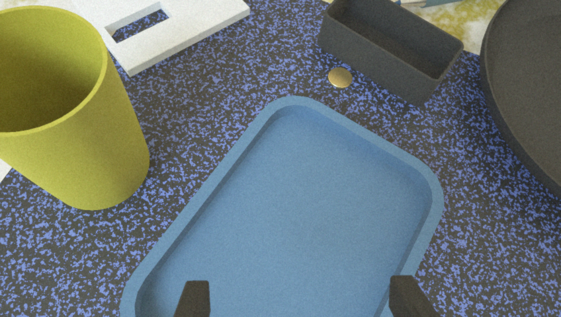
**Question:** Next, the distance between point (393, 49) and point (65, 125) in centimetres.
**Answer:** 25.9

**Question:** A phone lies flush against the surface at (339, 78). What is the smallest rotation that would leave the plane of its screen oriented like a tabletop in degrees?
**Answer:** 0

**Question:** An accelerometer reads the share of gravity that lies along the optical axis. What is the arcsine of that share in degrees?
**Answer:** 64

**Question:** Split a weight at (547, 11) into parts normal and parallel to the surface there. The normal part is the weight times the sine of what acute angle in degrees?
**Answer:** 63

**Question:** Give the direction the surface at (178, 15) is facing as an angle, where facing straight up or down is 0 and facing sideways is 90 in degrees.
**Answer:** 0

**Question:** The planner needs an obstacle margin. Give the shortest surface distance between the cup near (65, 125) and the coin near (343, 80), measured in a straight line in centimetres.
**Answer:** 14.6

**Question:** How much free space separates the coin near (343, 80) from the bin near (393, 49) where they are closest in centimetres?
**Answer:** 0.6

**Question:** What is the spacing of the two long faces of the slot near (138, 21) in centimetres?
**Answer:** 2.0

